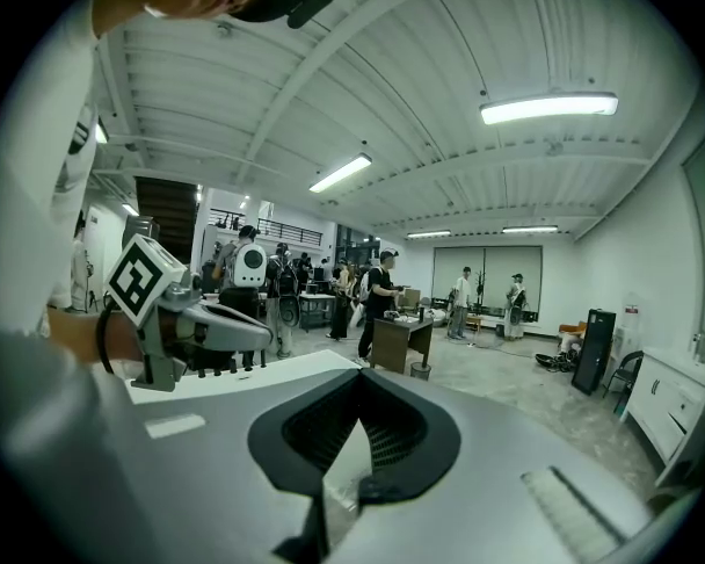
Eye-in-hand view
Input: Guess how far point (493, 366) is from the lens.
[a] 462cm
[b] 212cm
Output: [b]
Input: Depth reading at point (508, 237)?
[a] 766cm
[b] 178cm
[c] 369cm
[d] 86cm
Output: [c]
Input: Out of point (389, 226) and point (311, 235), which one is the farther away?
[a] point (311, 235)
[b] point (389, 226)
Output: [a]
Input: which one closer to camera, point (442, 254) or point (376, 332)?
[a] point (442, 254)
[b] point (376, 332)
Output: [b]
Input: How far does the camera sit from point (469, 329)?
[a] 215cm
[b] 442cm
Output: [b]
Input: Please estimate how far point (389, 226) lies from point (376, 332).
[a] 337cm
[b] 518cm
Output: [a]
